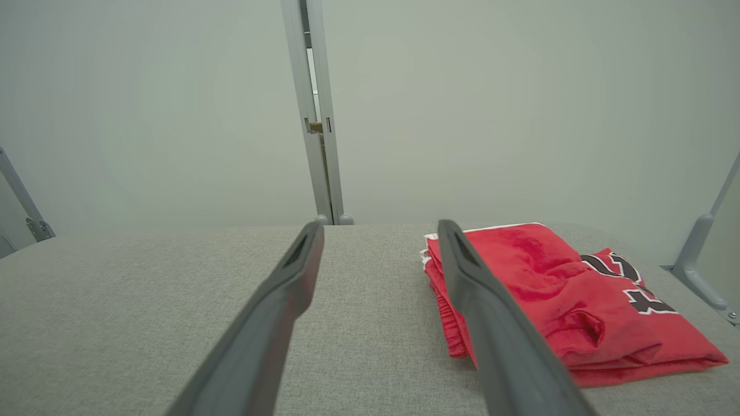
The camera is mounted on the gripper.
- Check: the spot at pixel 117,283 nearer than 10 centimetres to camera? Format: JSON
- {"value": false}
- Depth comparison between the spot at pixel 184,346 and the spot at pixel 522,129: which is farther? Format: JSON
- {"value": "spot at pixel 522,129"}
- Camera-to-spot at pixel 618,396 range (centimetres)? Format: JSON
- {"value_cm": 21.0}
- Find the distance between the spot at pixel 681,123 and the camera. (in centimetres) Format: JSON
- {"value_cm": 59.9}
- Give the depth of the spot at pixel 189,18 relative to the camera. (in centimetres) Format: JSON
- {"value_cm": 61.7}
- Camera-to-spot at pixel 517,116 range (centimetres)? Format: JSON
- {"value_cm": 63.7}
